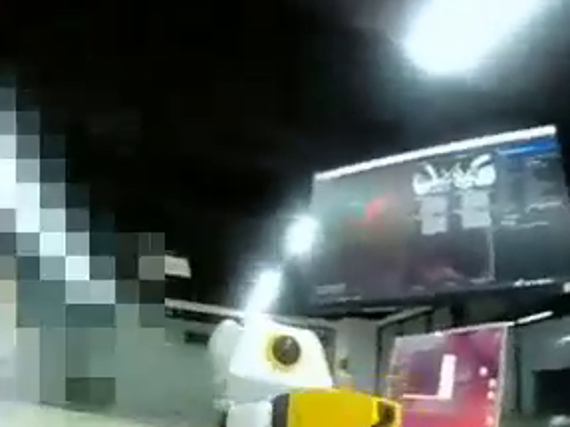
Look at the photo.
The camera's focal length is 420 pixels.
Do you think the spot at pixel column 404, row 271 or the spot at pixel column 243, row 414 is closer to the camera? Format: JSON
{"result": "spot at pixel column 243, row 414"}

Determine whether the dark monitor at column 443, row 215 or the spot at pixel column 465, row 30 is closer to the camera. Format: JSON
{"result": "dark monitor at column 443, row 215"}

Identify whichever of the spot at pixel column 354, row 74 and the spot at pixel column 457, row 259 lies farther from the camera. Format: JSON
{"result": "spot at pixel column 354, row 74"}

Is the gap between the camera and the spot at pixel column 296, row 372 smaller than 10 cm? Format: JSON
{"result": false}

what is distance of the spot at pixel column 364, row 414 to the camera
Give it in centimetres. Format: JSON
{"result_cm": 15.1}

